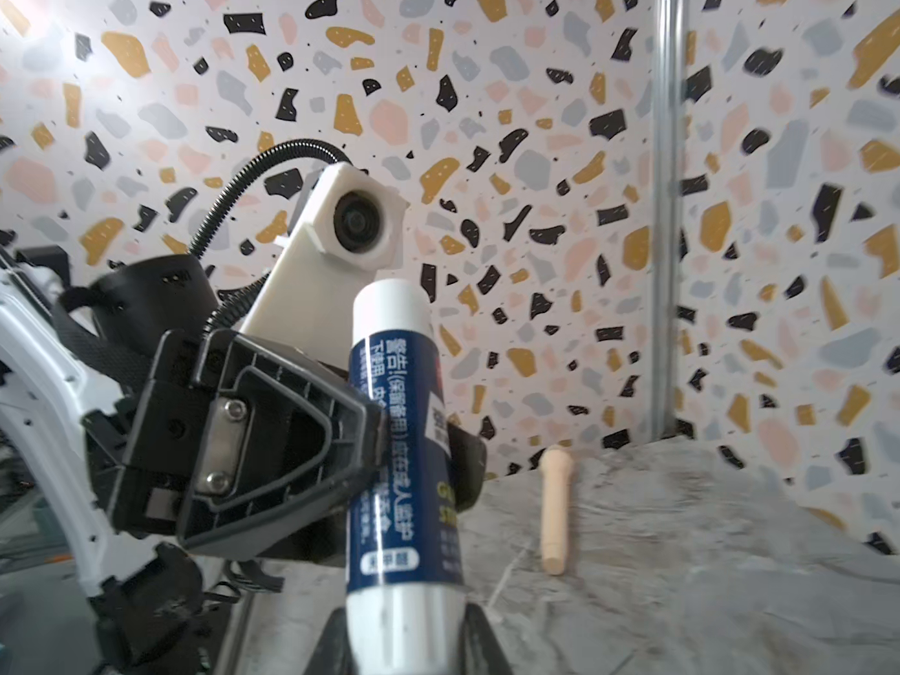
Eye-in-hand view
Tell me the distance between the camera and the blue-and-white glue stick at x=405, y=578.
A) 0.06 metres
B) 0.08 metres
C) 0.04 metres
B
